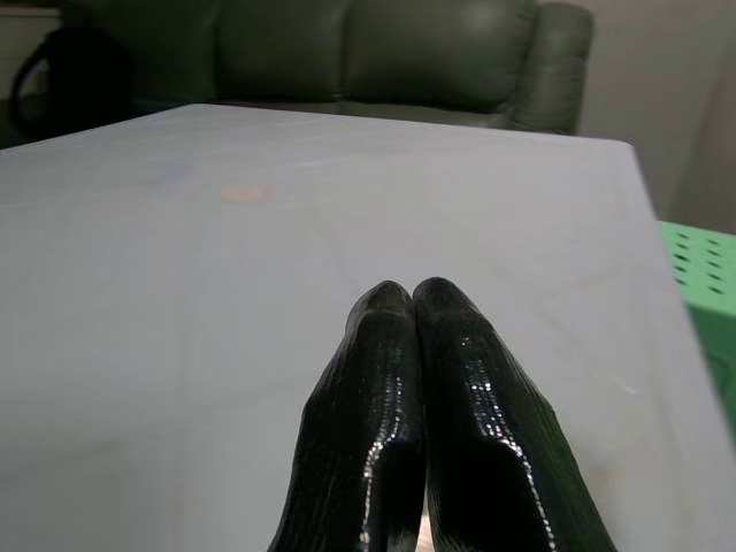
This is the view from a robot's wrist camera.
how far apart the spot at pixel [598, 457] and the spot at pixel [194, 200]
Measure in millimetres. Around 389 mm.
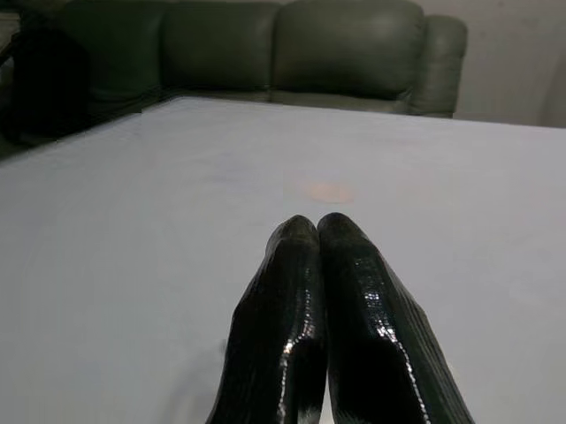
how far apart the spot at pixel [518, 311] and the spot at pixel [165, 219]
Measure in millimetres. Around 290 mm.
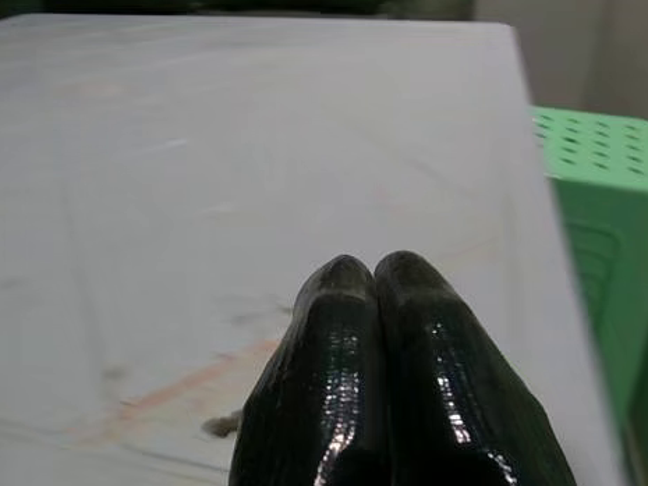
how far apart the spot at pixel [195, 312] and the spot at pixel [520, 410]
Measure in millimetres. Around 191 mm.
